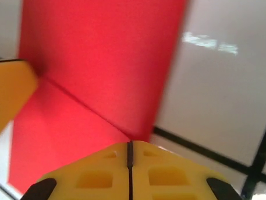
1. Please report the distance between the fingertips and the paper near (103,26).
About 57 millimetres
